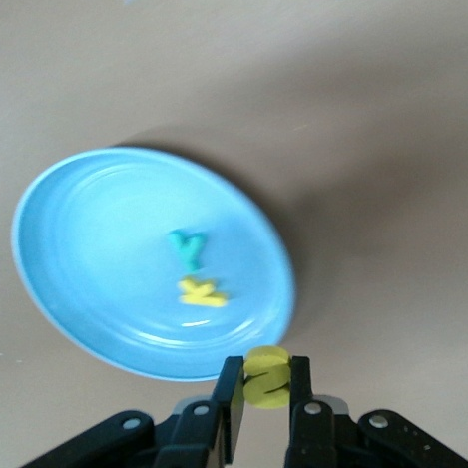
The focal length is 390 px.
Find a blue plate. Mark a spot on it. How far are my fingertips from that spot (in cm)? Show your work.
Where the fingertips would meet: pixel (266, 379), depth ~ 16.4 cm
Blue plate: pixel (102, 265), depth ~ 29.2 cm
Forward = object depth - fingertip depth = 29.2 - 16.4 = 12.8 cm
Right of the fingertips ~ -13.2 cm
Down from the fingertips ~ -3.7 cm
Straight-line distance = sqrt(forward**2 + right**2 + down**2) = sqrt(12.8**2 + (-13.2)**2 + (-3.7)**2) = 18.8 cm
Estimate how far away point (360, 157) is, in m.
0.242
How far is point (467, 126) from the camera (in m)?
0.227
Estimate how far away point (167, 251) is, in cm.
28.2
